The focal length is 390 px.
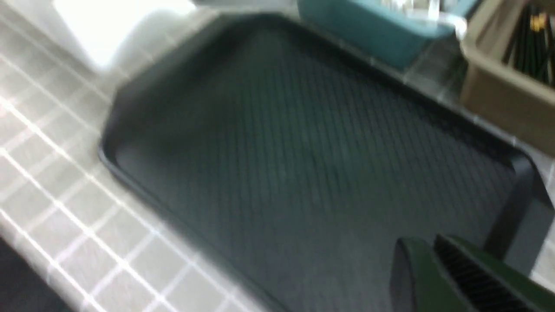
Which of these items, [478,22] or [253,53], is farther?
[253,53]

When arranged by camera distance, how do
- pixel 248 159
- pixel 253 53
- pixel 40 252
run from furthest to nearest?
pixel 253 53
pixel 248 159
pixel 40 252

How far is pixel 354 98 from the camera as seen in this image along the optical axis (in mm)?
497

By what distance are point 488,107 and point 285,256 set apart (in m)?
0.29

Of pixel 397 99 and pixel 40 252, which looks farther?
pixel 397 99

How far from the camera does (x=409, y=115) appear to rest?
48.8cm

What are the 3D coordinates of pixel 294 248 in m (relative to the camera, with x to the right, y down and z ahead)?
(0.009, 0.083, 0.385)

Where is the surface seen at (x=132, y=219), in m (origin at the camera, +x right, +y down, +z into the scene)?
(-0.150, 0.055, 0.388)

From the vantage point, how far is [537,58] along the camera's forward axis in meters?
0.51

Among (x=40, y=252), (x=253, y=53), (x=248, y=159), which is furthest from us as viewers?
(x=253, y=53)

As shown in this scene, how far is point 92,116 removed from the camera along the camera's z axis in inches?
17.65

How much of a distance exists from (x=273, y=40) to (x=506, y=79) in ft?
0.96

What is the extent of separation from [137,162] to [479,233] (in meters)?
0.36

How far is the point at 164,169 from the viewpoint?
0.42 meters

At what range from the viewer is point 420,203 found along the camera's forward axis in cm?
42.1

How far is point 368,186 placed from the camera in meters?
0.43

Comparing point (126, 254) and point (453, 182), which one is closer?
point (126, 254)

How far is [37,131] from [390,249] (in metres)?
0.40

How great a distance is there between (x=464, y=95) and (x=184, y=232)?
348 mm

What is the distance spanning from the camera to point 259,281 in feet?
1.20

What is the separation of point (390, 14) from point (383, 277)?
0.932 ft

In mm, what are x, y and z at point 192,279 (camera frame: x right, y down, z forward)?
(-84, 107, 362)

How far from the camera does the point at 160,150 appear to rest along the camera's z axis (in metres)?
0.43
